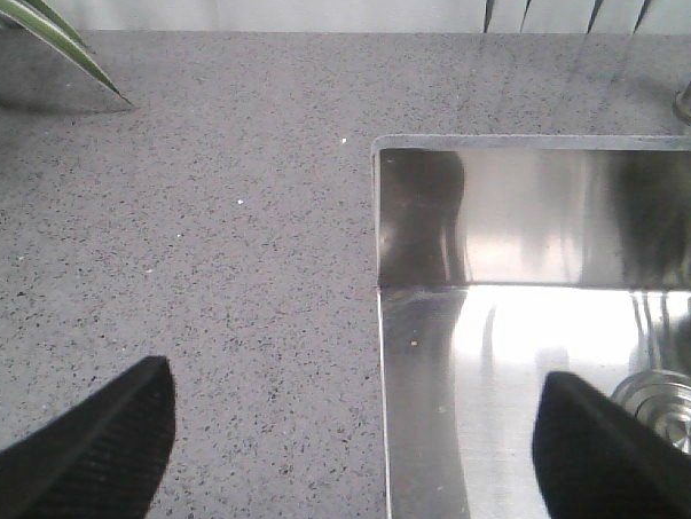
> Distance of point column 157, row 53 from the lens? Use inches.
The depth is 21.6 in.
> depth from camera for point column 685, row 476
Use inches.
Somewhere near 3.2 in.
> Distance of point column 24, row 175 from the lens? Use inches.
I'd estimate 17.0 in.
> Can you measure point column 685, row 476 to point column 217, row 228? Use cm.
35.6 cm
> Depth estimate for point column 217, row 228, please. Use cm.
Its depth is about 40.4 cm.
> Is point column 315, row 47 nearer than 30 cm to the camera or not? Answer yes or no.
No
